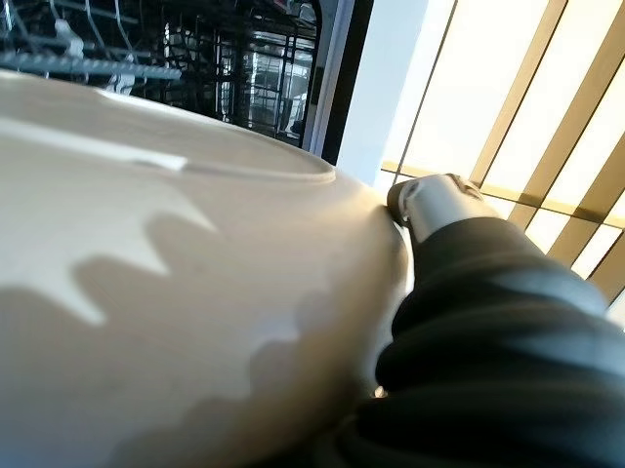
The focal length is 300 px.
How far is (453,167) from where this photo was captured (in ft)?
2.538

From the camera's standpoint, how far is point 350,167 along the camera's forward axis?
26.6 centimetres

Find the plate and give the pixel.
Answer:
(167, 293)
